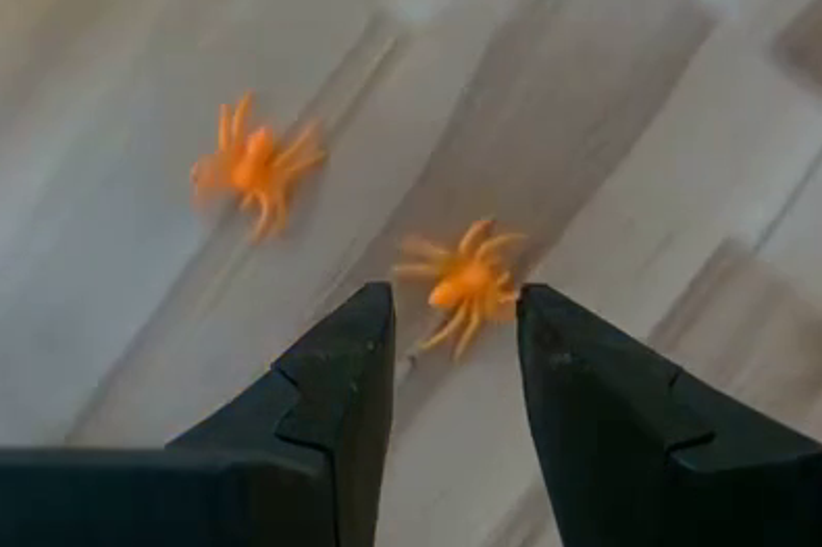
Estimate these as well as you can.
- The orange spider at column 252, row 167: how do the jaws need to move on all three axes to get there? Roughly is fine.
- Left by 46 mm / up by 8 mm / forward by 57 mm.
